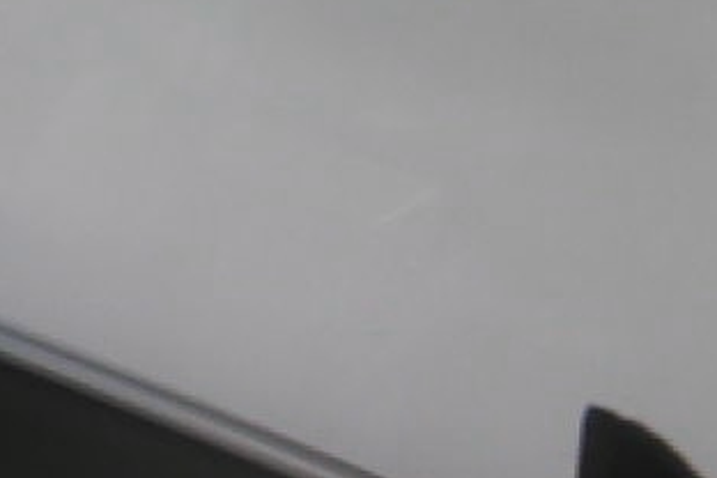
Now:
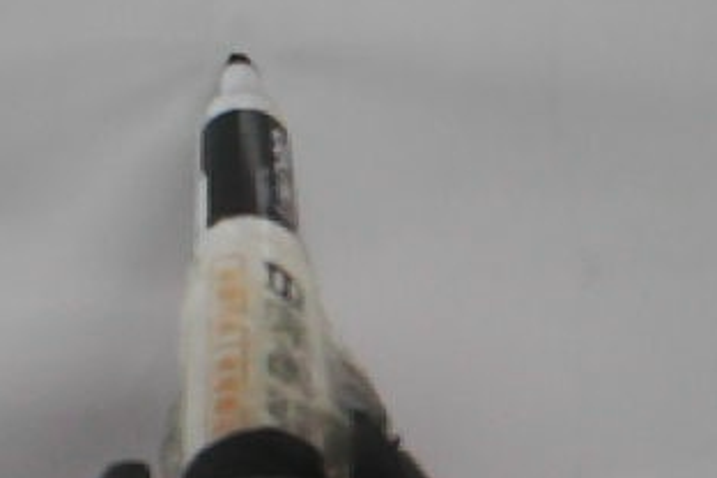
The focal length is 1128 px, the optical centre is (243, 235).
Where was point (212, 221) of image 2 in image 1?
out of view
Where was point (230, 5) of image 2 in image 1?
out of view
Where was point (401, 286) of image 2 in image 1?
out of view
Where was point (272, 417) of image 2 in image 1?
out of view
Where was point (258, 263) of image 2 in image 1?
out of view
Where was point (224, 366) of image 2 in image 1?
out of view
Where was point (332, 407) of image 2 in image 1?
out of view
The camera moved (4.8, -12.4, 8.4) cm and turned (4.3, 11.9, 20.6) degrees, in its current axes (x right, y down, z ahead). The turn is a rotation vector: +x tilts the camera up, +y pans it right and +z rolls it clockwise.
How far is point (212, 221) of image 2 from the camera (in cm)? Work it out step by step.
Match in image 1: out of view, so can't triangulate
Depth ≈ 14.4 cm
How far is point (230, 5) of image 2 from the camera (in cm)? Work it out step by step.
Match in image 1: out of view, so can't triangulate
Depth ≈ 19.9 cm
